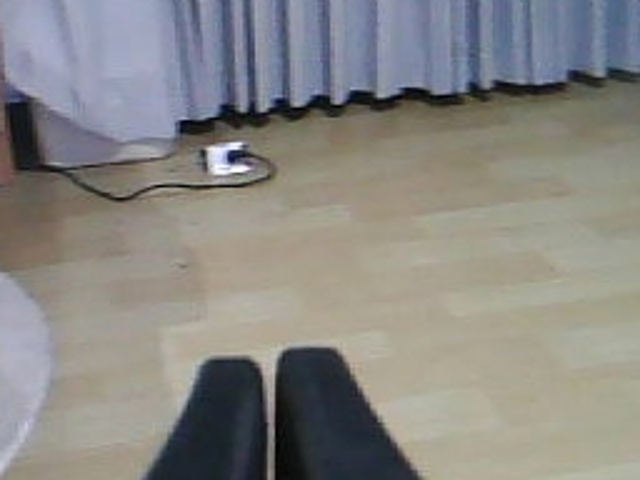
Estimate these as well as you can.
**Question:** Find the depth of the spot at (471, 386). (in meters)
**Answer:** That's 2.048 meters.

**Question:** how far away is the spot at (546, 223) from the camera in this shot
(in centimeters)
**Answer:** Around 262.6 centimeters.

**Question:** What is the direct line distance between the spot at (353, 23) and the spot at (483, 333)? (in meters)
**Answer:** The distance is about 1.311 meters.

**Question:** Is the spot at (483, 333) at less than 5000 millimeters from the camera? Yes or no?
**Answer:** yes

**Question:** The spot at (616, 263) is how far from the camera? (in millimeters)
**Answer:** Around 2432 millimeters.

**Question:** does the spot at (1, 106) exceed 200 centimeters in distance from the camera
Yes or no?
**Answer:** yes

